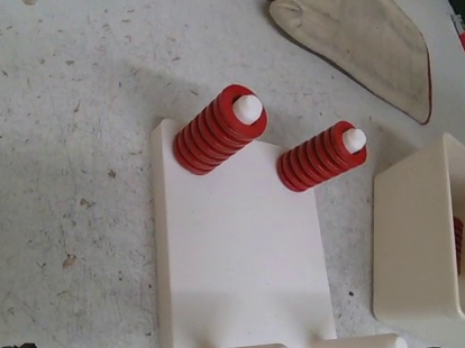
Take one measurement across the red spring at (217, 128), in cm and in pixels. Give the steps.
Actual size ~ 2.7 cm
Edge pixels: (201, 112), (238, 150)
Apparent size = sqrt((238 - 201)**2 + (150 - 112)**2) = 53 px
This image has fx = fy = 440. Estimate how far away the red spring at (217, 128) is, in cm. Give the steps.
Depth = focal length * actual size / apparent size = 440 * 2.7 / 53 = 22.4 cm
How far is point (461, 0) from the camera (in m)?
0.621
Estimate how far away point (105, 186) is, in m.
0.238
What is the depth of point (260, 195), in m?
0.282
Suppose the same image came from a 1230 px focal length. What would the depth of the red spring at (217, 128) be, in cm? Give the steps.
Depth = focal length * actual size / apparent size = 1230 * 2.7 / 53 = 62.7 cm
